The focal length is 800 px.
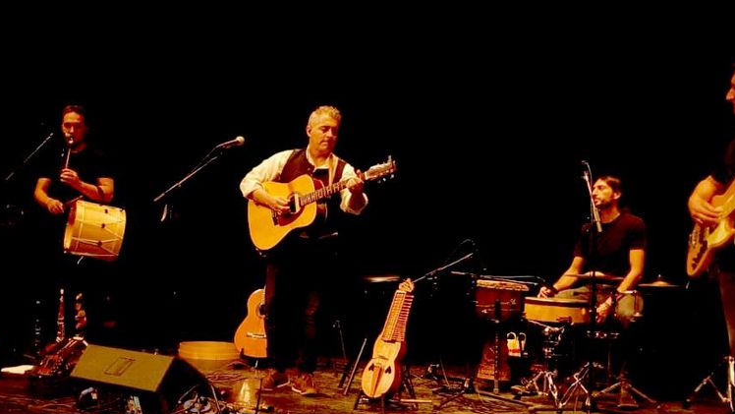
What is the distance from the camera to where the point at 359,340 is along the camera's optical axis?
821 centimetres

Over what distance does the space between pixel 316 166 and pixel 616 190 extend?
2.32 metres

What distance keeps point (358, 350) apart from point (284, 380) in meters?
2.34

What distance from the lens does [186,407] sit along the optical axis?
4.16m

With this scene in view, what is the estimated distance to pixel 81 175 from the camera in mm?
5897

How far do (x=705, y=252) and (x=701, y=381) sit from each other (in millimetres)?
3387

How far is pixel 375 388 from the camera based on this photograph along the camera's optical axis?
522cm

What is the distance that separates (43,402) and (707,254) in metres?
3.77

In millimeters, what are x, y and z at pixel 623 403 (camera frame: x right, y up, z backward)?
(1841, -1424, -5993)

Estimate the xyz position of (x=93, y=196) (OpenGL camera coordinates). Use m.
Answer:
(-2.04, 0.08, -5.85)

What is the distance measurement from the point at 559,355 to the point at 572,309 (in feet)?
2.80

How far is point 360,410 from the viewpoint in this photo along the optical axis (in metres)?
5.11

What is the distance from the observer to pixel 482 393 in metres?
6.20

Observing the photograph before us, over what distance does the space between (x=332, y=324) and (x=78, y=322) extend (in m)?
2.54

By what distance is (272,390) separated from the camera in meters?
5.67

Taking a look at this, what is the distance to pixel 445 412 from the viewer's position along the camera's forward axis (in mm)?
5274

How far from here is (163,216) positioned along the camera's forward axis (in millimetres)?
6846

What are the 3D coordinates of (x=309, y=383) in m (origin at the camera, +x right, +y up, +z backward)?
(-0.41, -1.24, -5.63)
